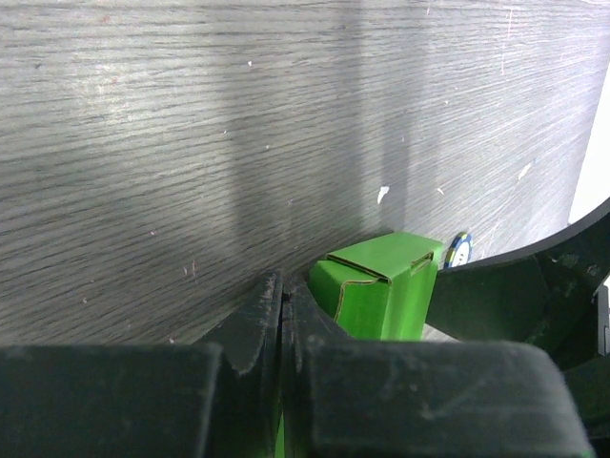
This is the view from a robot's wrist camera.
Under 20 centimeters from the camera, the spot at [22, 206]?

Yes.

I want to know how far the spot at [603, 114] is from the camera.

56.3 centimeters.

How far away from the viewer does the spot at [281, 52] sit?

12.5 centimeters.

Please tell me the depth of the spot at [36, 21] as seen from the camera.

7.7 centimeters.

